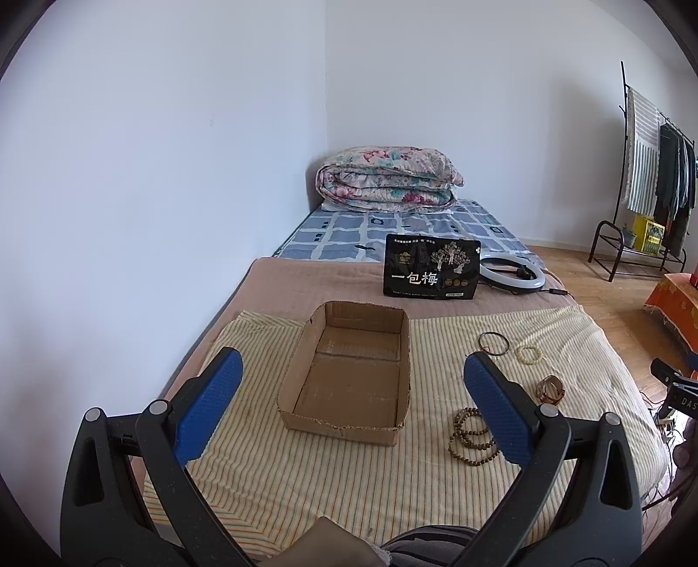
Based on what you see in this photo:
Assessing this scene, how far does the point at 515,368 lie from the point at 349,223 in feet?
3.069

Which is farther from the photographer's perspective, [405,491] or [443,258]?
[443,258]

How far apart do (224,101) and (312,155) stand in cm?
85.1

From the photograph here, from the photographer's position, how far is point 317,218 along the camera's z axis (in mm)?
1297

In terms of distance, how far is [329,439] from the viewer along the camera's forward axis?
0.334 m

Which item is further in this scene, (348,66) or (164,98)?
(348,66)

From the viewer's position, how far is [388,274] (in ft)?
2.084

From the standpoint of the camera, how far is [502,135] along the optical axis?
1449mm

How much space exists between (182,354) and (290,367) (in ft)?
0.878

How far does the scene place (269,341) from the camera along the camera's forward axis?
506 millimetres

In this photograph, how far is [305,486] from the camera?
0.268 m

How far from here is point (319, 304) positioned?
2.079 feet

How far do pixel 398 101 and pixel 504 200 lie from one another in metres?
1.016

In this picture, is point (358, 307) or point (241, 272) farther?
point (241, 272)

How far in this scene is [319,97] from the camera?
1.339 m

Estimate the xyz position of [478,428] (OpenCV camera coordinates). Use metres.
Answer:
(0.196, 0.233, 0.329)

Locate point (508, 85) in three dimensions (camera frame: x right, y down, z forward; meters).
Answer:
(1.085, -1.302, 1.253)

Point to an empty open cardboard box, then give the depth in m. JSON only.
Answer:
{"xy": [349, 375], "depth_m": 0.435}
